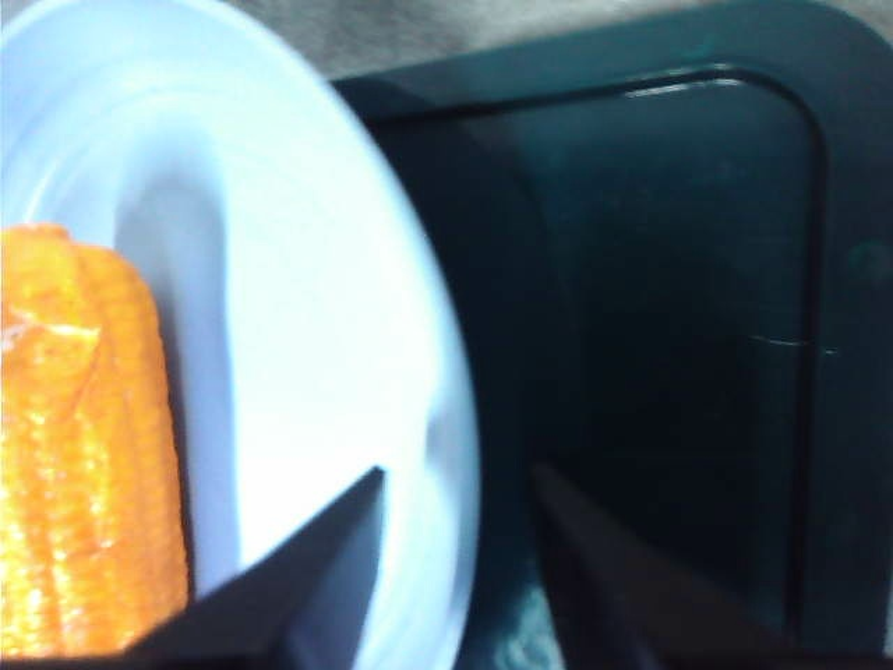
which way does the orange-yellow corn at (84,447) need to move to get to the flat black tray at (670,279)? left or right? right
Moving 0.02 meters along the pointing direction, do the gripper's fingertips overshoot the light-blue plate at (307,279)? No.
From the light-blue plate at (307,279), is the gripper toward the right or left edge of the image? right
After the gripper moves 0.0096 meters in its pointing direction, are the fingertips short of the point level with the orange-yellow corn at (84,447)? Yes.
